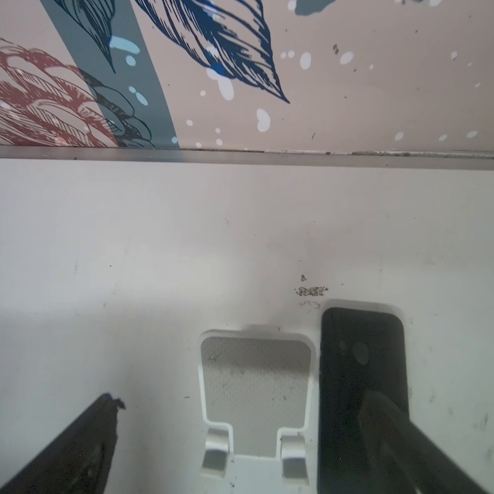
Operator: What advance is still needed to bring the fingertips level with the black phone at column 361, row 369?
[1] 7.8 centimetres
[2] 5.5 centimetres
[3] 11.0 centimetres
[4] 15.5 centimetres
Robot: 3
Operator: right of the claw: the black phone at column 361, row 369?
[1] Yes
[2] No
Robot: 1
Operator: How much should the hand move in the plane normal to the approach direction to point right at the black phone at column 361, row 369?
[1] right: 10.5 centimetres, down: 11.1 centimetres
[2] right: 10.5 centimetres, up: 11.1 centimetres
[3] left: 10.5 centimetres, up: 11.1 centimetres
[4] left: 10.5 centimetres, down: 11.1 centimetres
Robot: 1
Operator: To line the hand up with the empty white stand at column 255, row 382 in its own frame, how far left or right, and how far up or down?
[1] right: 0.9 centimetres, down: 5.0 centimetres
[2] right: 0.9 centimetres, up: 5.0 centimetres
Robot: 1
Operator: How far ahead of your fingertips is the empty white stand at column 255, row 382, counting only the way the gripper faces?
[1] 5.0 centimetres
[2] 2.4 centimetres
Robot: 1
